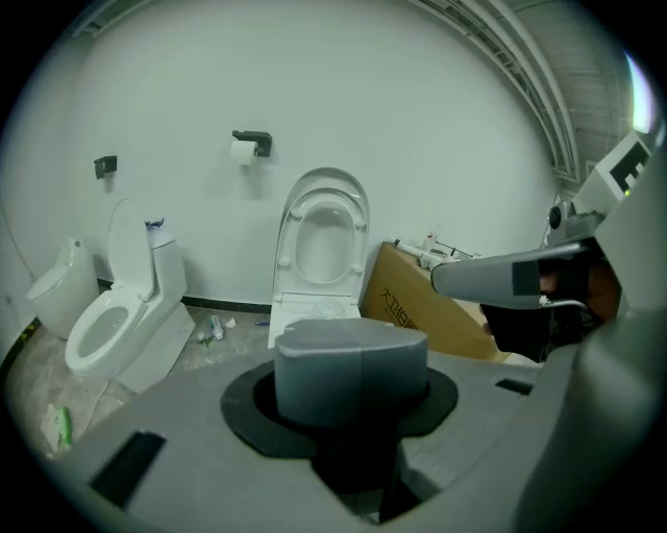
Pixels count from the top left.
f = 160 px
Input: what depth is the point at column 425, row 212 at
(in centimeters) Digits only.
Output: 91.7
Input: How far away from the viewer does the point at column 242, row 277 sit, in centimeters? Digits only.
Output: 92.1
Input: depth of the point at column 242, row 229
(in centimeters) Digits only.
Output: 79.0
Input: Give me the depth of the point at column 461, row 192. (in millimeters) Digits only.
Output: 880
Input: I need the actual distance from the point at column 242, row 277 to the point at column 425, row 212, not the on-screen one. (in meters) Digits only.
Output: 1.260
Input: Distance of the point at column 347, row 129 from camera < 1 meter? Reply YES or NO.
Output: YES
